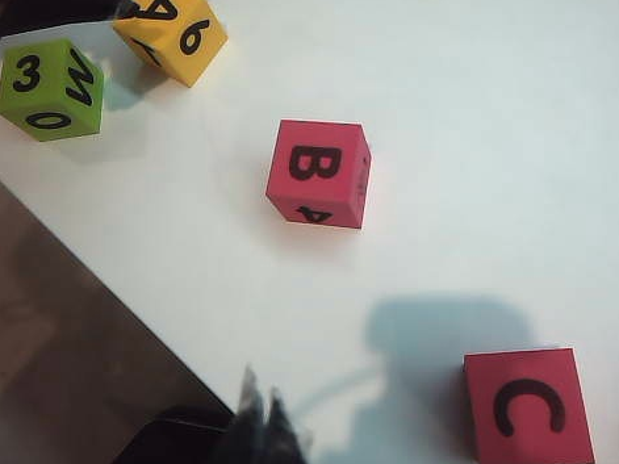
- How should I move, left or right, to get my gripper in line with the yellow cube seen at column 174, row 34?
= left
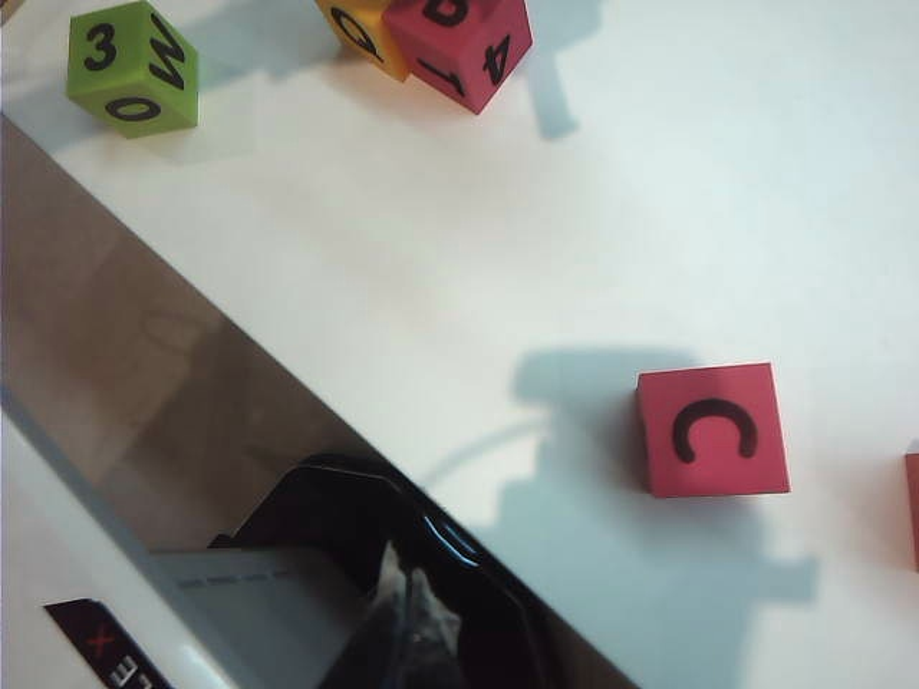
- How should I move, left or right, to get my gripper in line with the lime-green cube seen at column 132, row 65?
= left
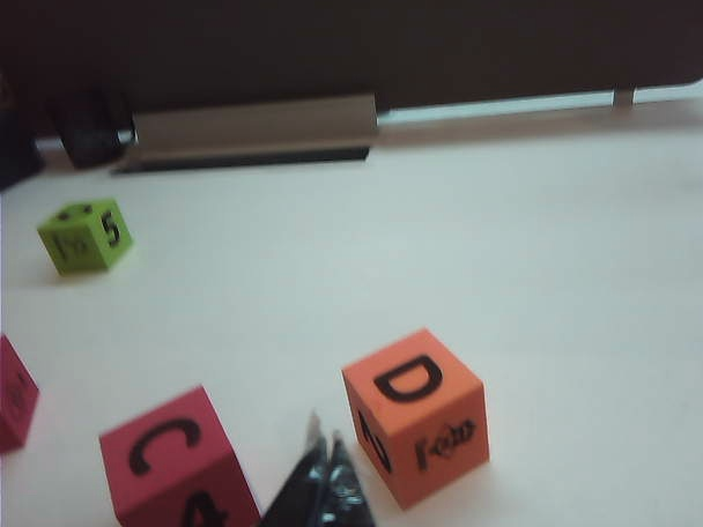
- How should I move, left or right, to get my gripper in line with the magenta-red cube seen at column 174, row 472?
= left
